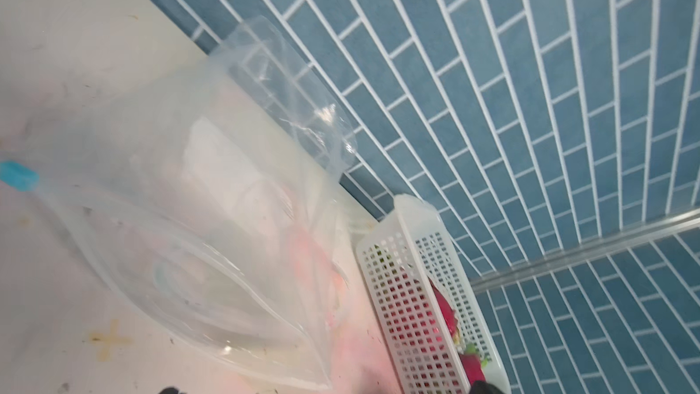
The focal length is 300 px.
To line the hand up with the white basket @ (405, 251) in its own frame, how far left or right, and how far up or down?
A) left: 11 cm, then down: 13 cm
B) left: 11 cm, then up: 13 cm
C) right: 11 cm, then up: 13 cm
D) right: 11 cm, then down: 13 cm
D)
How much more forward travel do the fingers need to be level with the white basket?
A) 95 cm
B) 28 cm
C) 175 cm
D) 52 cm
B)
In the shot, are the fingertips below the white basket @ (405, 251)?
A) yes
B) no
A)
